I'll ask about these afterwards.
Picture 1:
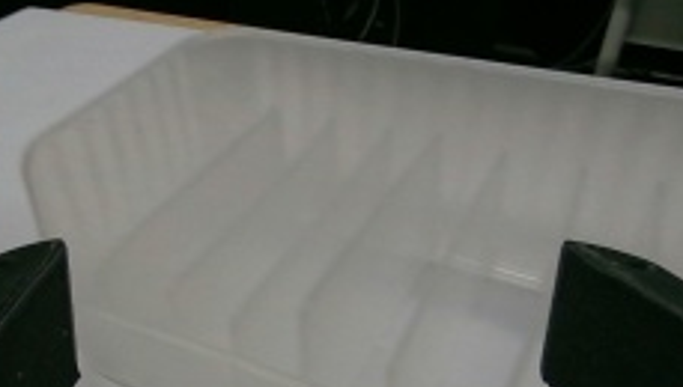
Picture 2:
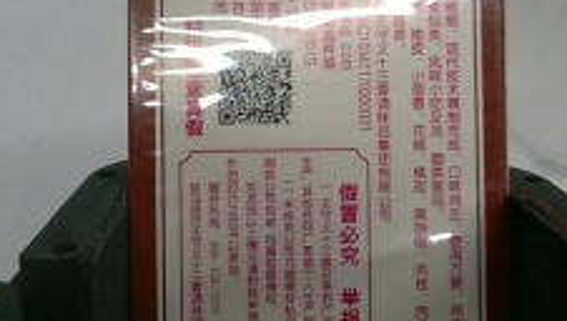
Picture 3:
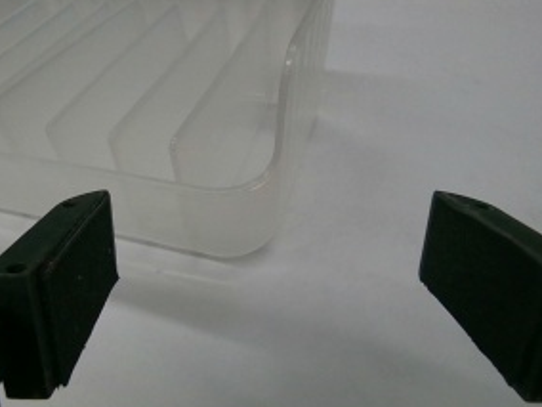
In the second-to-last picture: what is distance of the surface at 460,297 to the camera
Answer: ~3.3 inches
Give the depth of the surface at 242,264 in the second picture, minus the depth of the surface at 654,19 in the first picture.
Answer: -58.8 inches
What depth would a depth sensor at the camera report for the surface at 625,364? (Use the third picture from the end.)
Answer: ~3.6 inches
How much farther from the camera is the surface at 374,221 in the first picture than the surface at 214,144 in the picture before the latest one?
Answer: 5.4 inches
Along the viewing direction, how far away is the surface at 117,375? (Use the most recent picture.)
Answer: ~5.9 inches
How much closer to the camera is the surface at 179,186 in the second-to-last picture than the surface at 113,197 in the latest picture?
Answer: 3.2 inches
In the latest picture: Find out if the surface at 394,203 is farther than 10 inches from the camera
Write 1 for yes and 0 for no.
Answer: 0
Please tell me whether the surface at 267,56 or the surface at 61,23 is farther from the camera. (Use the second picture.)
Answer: The surface at 61,23
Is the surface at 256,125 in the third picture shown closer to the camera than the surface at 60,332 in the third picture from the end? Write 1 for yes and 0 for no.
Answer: 0
